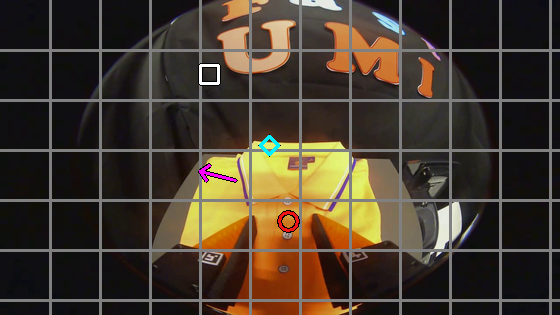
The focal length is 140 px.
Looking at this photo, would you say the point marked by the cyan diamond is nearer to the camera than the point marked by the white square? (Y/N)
Y

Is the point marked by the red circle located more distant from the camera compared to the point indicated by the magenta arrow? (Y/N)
N

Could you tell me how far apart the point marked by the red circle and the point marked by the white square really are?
Roughly 73.9cm

